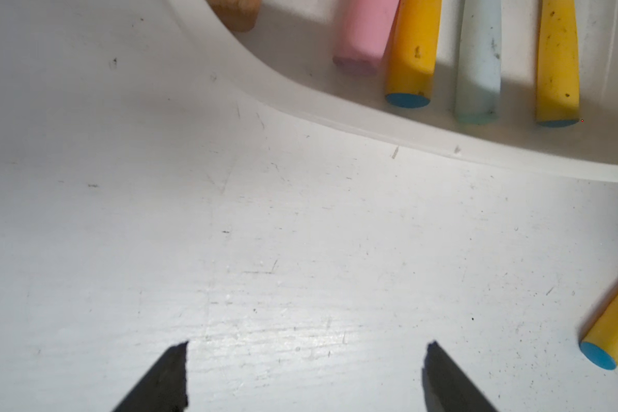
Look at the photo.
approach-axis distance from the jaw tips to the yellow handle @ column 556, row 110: 16.9 cm
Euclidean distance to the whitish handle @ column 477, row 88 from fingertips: 18.2 cm
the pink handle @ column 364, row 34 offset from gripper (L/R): Right 3.1 cm
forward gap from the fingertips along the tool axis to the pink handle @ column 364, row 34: 12.7 cm
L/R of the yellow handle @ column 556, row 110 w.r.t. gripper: Right
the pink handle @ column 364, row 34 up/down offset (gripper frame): Up 6.2 cm
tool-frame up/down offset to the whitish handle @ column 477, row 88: Up 3.0 cm
